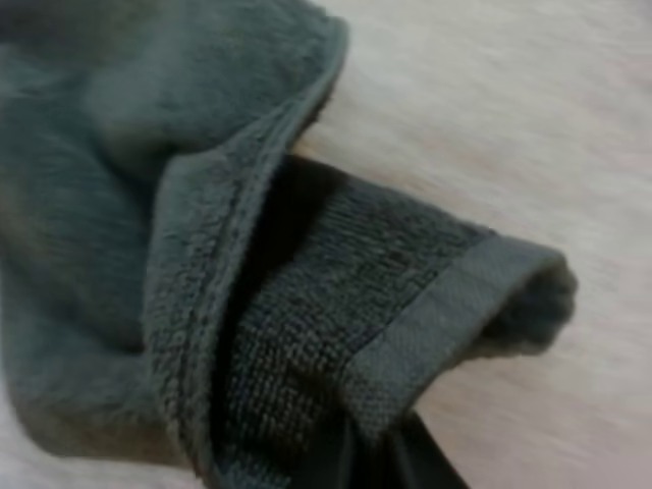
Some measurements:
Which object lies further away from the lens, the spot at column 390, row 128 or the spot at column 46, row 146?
spot at column 390, row 128
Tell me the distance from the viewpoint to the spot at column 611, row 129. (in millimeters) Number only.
307
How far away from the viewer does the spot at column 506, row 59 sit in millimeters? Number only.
300
